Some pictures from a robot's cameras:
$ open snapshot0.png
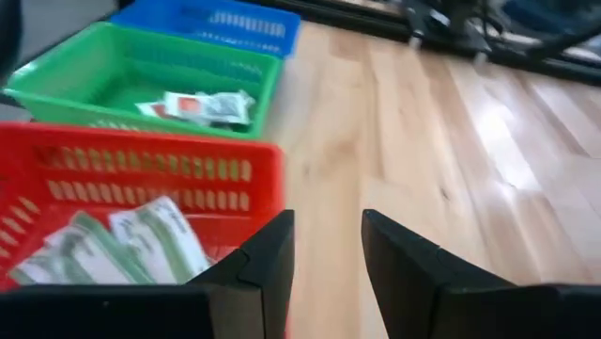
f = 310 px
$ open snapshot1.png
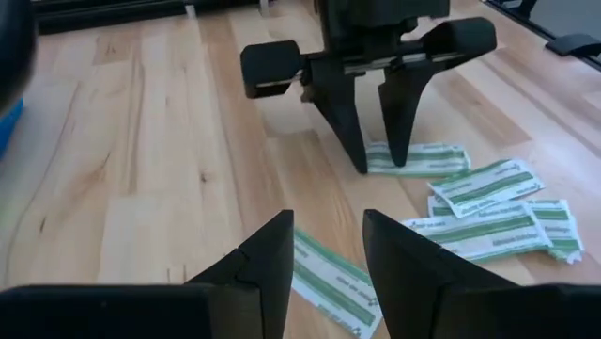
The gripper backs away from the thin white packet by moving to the left.
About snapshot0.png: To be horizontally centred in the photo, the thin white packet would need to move right.
